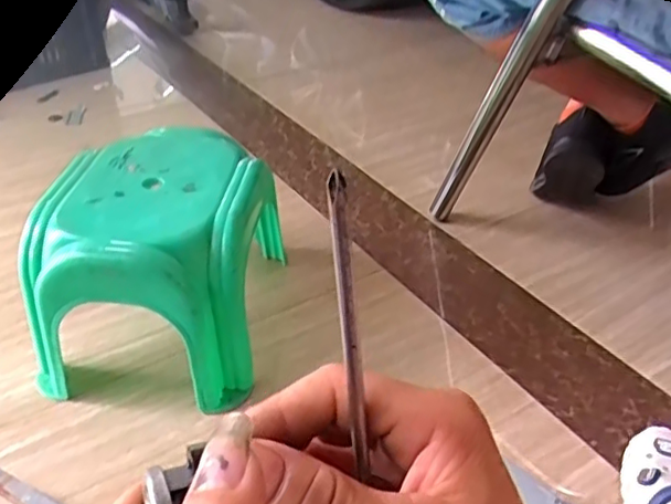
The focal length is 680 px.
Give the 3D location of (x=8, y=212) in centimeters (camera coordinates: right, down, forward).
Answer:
(-55.8, -6.7, 116.0)

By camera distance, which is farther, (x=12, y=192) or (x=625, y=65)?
(x=12, y=192)

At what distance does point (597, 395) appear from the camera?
0.853m

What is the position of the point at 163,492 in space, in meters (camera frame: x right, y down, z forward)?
(-0.051, 0.072, 0.203)

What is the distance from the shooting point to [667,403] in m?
0.856

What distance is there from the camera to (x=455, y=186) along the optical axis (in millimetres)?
1030

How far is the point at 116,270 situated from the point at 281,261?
351 millimetres

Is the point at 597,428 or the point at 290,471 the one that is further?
the point at 597,428

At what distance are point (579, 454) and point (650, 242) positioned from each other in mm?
473

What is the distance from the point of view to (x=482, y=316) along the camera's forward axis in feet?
3.130

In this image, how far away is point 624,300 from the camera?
3.259 ft

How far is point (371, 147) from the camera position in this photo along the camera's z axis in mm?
1295

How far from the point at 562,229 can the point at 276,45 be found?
110.4 cm

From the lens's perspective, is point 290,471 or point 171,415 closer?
point 290,471

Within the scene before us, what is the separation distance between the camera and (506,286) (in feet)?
3.302

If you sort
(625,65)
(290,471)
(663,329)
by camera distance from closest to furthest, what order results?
(290,471), (625,65), (663,329)

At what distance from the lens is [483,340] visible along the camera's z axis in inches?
36.18

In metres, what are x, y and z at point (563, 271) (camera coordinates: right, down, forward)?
(0.342, 0.029, 1.018)

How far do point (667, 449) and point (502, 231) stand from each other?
17.17 inches

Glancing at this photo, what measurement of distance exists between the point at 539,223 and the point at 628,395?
1.053 feet

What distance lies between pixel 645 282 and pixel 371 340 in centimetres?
45.4

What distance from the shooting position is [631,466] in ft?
2.389

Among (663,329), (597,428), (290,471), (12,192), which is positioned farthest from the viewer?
(12,192)
